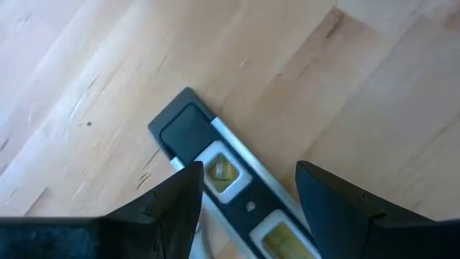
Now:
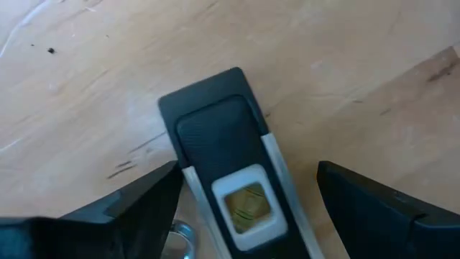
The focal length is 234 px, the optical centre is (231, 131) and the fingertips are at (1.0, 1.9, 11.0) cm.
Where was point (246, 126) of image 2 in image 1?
[200, 119]
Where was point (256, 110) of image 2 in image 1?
[204, 107]
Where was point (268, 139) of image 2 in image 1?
[215, 122]
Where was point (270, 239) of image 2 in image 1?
[242, 189]
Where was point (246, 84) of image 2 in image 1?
[194, 95]
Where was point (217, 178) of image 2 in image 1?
[193, 159]
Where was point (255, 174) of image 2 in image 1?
[217, 147]
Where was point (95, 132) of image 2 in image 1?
[121, 164]
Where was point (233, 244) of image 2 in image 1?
[217, 200]
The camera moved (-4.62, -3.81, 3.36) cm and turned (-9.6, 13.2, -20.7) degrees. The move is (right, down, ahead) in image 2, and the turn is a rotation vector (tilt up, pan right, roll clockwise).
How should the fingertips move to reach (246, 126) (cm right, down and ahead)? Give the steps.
Match in image 1: (200, 119)
Lens distortion: small
Corrected for the turn = (200, 119) rotated by (9.6, -13.2, 20.7) degrees = (156, 56)
Disparity in x = 156 − 246 = -90 px
Pixels from centre = 156 − 231 = -75 px
Depth = (focal length × move right − pixels from centre × move ahead) / disparity = (234 × (-4.62) − (-75) × 3.36) / (-90) = (-1081.08 − (-252)) / (-90) = -829.08 / (-90) = 9.2 cm
Right of the camera = (x − centre x) × depth / focal length = (246 − 231) × 9.2 / 234 = 0.6 cm
Down from the camera = (y − centre y) × depth / focal length = (126 − 131) × 9.2 / 234 = -0.2 cm
From the fingertips = (right, down, depth) − fingertips = (0.6, -0.2, 9.2) − (1.0, 1.9, 11.0) = (-0.4, -2.1, -1.8) cm
Would the fingertips close on that exact spot? no
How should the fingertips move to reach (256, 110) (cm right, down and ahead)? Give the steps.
Match in image 1: (204, 107)
Lens distortion: small
Corrected for the turn = (204, 107) rotated by (9.6, -13.2, 20.7) degrees = (165, 46)
Disparity in x = 165 − 256 = -91 px
Pixels from centre = 165 − 231 = -66 px
Depth = (focal length × move right − pixels from centre × move ahead) / disparity = (234 × (-4.62) − (-66) × 3.36) / (-91) = (-1081.08 − (-221.76)) / (-91) = -859.32 / (-91) = 9.4 cm
Right of the camera = (x − centre x) × depth / focal length = (256 − 231) × 9.4 / 234 = 1.0 cm
Down from the camera = (y − centre y) × depth / focal length = (110 − 131) × 9.4 / 234 = -0.8 cm
From the fingertips = (right, down, depth) − fingertips = (1.0, -0.8, 9.4) − (1.0, 1.9, 11.0) = (0.0, -2.7, -1.6) cm
Would the fingertips close on that exact spot? no
